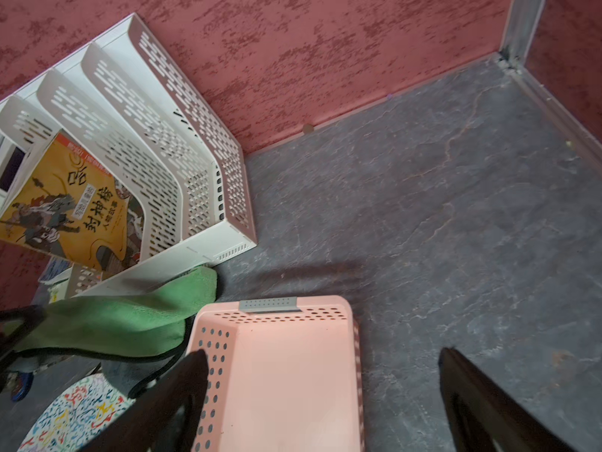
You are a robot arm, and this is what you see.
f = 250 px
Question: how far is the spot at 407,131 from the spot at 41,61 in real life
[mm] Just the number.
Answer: 613

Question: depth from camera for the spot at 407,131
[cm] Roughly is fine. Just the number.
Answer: 44

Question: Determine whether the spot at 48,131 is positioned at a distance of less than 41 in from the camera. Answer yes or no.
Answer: yes

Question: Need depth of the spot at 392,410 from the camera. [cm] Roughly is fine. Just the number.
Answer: 28

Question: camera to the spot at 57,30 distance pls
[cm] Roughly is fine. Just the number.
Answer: 40

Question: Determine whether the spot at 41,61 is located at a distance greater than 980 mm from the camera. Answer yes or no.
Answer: no

